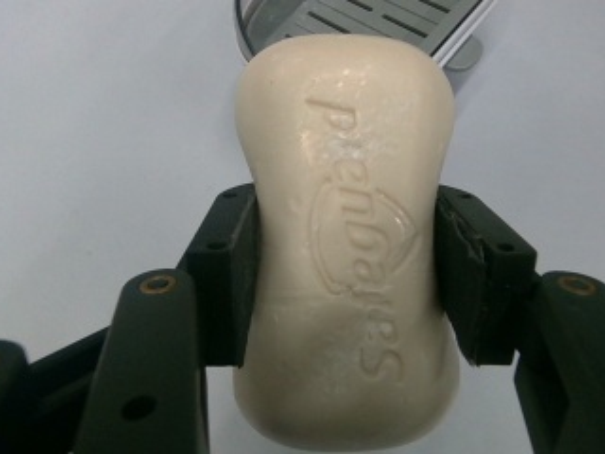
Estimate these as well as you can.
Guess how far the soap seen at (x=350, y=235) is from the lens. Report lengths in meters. 0.089
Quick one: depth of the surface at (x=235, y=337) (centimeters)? 8.0
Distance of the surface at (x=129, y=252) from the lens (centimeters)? 20.2
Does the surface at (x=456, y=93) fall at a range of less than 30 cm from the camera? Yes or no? Yes
